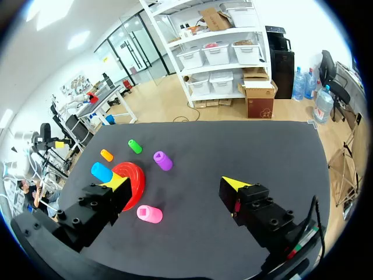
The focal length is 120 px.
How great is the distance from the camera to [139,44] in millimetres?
2980

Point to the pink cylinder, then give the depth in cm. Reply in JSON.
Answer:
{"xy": [149, 214], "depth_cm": 21.5}

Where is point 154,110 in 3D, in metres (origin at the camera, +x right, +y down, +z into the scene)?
(-0.456, -0.462, 2.204)

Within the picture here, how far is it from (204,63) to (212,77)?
0.222 meters

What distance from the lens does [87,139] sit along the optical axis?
179.0cm

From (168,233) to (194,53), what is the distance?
1.577m

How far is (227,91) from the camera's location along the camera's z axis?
1.455 metres

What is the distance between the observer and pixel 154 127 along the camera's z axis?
0.505 m

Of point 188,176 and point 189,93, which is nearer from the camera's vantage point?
point 188,176

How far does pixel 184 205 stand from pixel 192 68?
1.539m

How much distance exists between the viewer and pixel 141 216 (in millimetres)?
213

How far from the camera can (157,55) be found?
3.345 m

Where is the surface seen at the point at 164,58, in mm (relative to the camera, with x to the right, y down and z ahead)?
(-476, -2469, 3347)

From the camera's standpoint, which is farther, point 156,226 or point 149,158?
point 149,158

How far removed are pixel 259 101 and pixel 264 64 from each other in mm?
431

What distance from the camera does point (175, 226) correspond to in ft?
0.736

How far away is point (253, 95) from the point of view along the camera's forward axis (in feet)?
3.449

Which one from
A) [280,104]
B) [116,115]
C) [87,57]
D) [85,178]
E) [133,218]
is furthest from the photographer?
[87,57]
